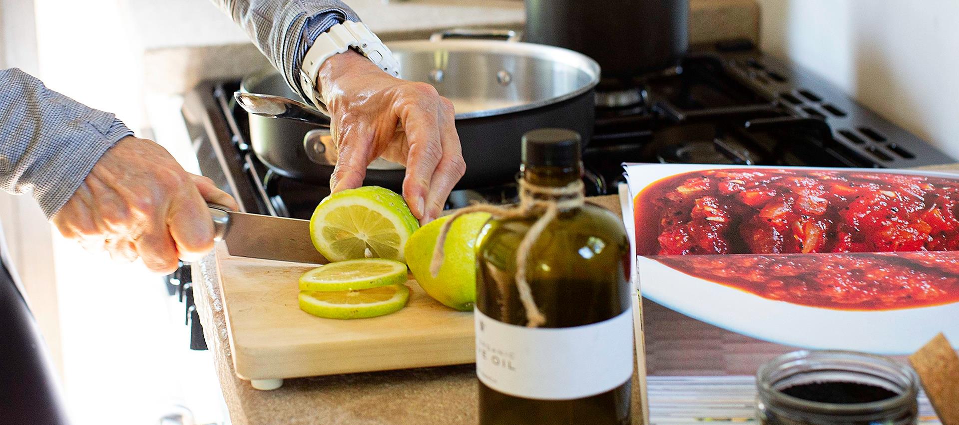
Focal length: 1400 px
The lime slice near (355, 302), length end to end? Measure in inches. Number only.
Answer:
2.7
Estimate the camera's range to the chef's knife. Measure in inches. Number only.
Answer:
38.3
